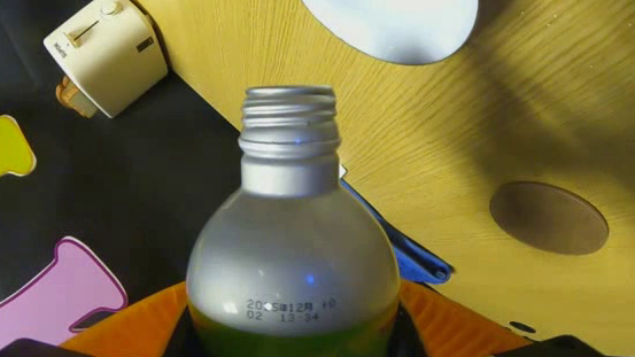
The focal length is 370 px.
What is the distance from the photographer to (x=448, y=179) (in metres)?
0.344

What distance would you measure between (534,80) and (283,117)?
0.577 feet

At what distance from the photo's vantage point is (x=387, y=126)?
338mm

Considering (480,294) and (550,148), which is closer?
(550,148)

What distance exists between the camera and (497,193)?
1.013 ft

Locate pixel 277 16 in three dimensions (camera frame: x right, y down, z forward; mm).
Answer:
(-35, -161, 293)

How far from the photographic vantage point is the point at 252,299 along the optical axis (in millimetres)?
87

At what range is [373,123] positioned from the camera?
0.348 metres

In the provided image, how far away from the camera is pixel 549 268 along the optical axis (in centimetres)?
35.8

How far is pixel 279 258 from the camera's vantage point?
0.292ft

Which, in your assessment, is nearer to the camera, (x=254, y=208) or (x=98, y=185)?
(x=254, y=208)

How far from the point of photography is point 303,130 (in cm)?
9.4

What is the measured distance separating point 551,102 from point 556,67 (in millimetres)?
31

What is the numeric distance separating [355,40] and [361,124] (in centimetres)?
17.8

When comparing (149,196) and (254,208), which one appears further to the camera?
(149,196)

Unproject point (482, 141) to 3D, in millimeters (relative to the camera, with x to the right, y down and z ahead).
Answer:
(130, -28, 266)

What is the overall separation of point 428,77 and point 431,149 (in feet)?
0.304
